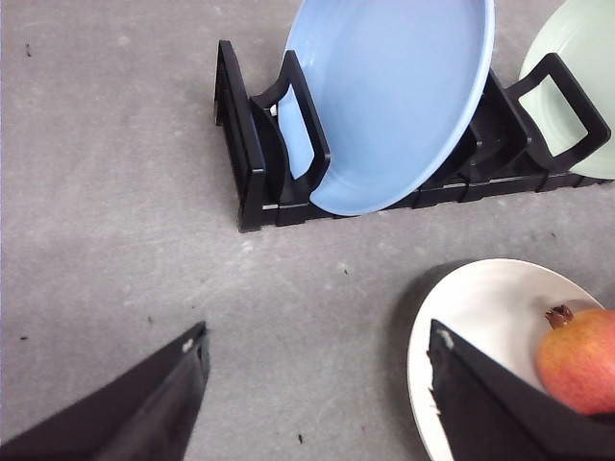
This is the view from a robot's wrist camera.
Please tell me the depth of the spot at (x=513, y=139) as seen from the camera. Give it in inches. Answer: 14.7 in.
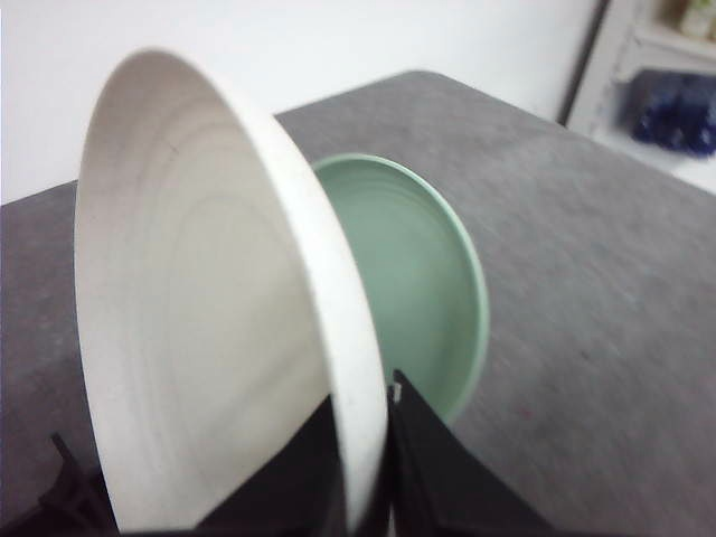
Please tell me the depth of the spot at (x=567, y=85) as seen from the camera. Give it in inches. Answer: 53.4 in.
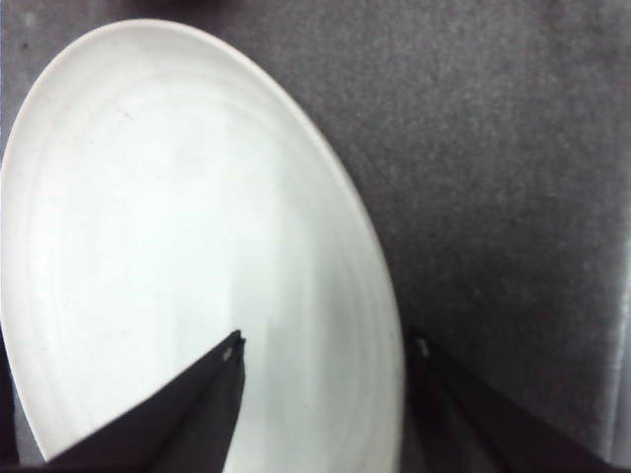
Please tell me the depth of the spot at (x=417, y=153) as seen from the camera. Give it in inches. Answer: 4.6 in.
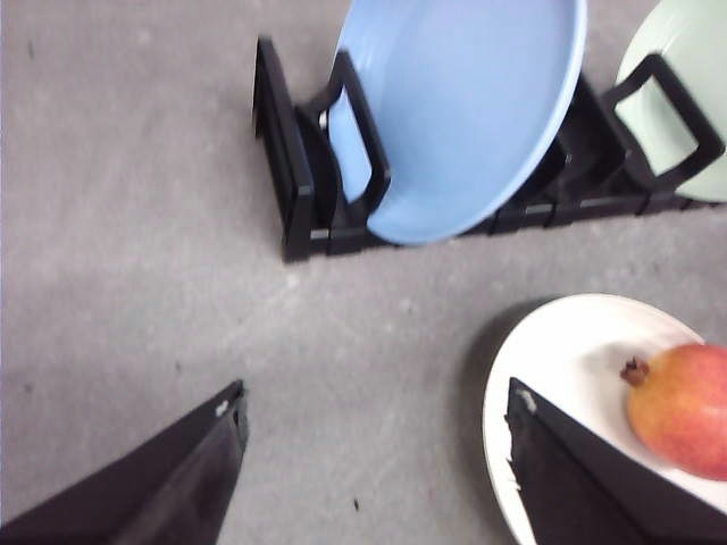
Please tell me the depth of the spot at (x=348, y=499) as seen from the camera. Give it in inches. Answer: 11.2 in.
